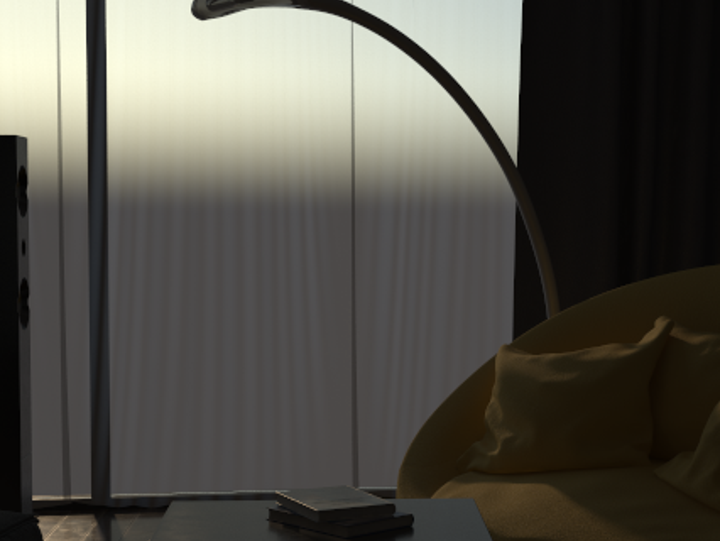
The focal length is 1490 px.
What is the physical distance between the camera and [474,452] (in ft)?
13.8

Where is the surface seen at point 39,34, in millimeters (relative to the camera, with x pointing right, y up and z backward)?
(-1181, 873, -5648)

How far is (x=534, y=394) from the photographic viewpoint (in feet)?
13.3

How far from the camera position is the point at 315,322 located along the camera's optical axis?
5783 mm

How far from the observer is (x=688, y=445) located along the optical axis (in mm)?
3892

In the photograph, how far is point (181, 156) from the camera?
5.72 metres

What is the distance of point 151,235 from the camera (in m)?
5.75

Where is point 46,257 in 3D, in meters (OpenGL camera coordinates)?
(-1.17, 0.05, -5.67)

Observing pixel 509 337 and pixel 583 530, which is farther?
pixel 509 337

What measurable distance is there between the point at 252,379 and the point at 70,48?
1.42m

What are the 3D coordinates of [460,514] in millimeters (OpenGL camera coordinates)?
(191, -465, -2810)

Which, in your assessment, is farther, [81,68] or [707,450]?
[81,68]

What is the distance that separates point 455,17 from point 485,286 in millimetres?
1051

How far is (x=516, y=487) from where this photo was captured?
3.86 meters

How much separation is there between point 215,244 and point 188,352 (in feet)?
1.40

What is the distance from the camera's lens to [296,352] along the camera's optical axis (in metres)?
5.79

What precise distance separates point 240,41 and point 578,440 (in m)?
2.43

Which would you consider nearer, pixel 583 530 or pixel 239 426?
pixel 583 530

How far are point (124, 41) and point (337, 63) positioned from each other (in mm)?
803

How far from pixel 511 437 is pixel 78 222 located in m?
2.29

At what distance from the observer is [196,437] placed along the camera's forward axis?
5732mm
